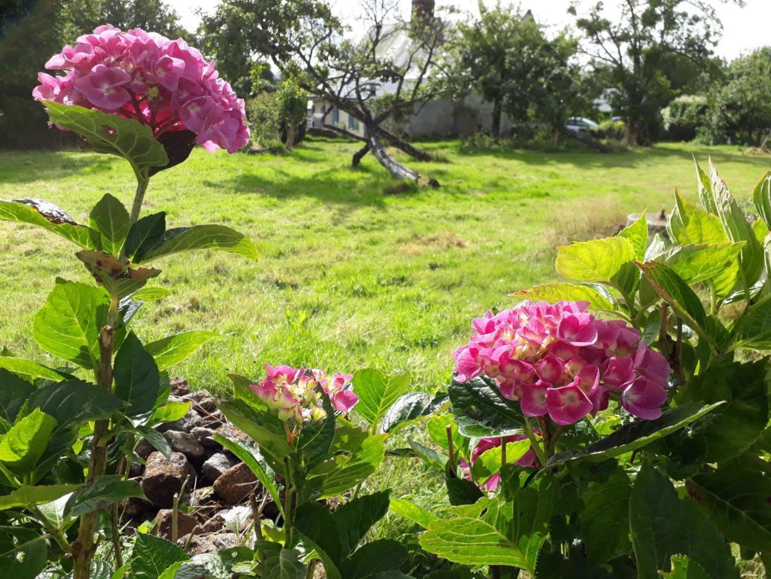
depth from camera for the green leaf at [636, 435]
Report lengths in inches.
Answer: 30.5 in
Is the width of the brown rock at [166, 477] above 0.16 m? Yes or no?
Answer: No
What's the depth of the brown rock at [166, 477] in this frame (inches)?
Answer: 53.0 in
